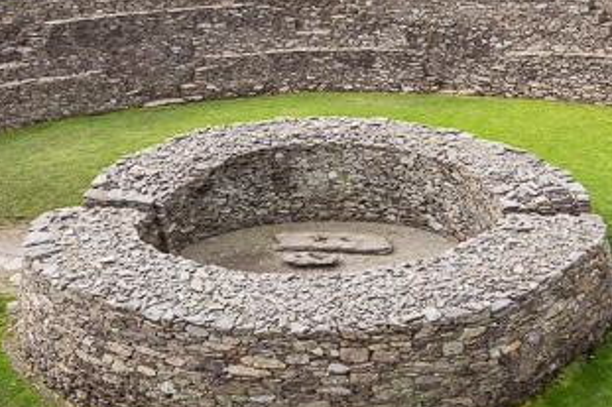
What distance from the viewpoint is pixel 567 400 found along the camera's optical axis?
11.4 meters

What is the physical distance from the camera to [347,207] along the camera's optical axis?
57.4 feet

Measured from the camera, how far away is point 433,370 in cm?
1055

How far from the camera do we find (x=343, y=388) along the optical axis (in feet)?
34.2

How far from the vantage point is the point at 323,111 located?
25.0m

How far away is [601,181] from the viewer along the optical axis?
1878 centimetres

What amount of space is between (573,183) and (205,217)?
274 inches

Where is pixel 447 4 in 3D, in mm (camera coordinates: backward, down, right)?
(-27180, -6512, 4641)

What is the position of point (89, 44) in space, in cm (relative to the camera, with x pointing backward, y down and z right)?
(-2617, -498, -673)

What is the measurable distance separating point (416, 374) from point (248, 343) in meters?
2.10

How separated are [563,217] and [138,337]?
6804 mm

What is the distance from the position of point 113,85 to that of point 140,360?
16842 millimetres

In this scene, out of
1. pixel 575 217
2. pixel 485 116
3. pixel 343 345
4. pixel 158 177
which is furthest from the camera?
pixel 485 116

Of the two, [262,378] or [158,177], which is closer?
[262,378]

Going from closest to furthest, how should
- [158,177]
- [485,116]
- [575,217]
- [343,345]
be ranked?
1. [343,345]
2. [575,217]
3. [158,177]
4. [485,116]

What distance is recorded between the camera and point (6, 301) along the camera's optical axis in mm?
14698

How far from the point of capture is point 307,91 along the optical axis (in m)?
27.5

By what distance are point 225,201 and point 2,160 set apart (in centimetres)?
813

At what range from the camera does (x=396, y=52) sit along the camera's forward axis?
2725 centimetres

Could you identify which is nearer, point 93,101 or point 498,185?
point 498,185

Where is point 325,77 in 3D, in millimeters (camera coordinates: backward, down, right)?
(-27520, -4154, 654)

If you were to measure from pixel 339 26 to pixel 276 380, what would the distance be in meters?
19.2

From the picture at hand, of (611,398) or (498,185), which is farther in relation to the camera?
(498,185)
